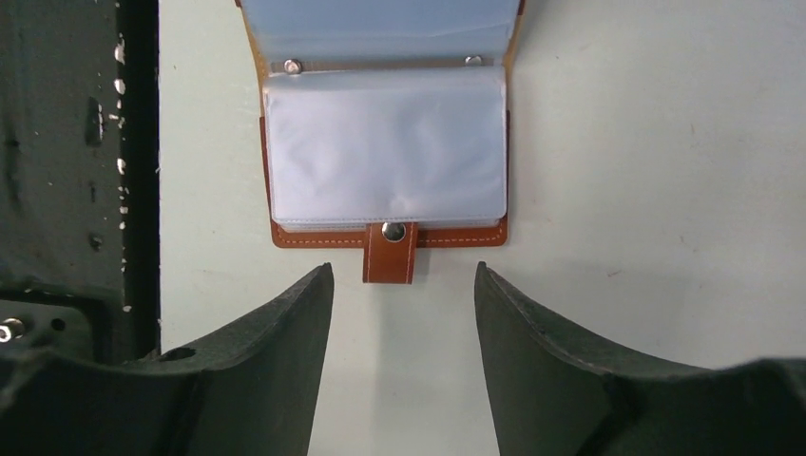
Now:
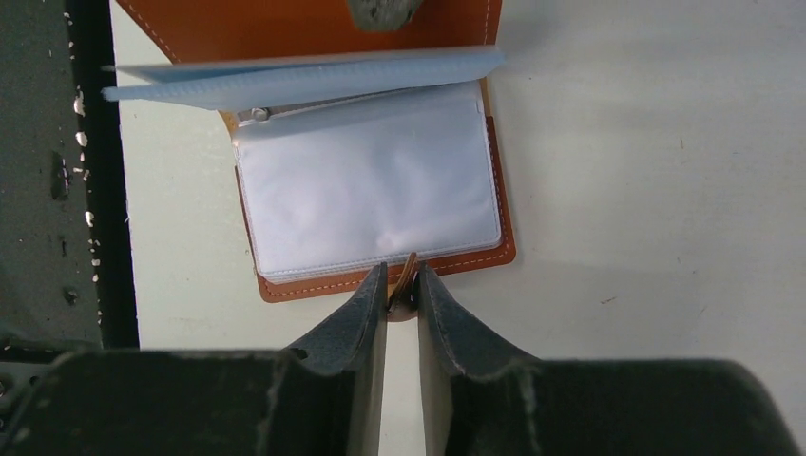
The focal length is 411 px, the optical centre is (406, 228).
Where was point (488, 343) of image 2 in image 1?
on the gripper
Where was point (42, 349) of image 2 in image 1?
[63, 293]
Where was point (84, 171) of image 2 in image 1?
[119, 118]
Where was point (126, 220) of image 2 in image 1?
[157, 170]
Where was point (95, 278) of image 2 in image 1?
[122, 226]
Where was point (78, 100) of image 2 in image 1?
[119, 47]
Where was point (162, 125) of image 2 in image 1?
[200, 78]
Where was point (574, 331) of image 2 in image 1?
[580, 300]
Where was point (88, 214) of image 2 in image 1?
[120, 161]
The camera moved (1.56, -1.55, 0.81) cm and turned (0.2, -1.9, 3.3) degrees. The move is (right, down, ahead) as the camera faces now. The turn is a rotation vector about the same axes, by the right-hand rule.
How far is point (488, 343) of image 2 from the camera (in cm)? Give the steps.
In image 1: it moves with the camera, so can't triangulate
Estimated depth ~ 8.0 cm
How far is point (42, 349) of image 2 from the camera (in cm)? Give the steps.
In image 1: (63, 293)
Lens distortion: small
Corrected for the turn = (63, 293) rotated by (-0.2, 1.9, -3.3) degrees = (89, 311)
Disparity in x = 89 - 42 = 47 px
Pixels from centre = 89 - 406 = -317 px
Depth = (focal length * move right - pixels from centre * move ahead) / disparity = (411 * 1.56 - (-317) * 0.81) / 47 = (641.16 - (-256.77)) / 47 = 897.93 / 47 = 19.1 cm
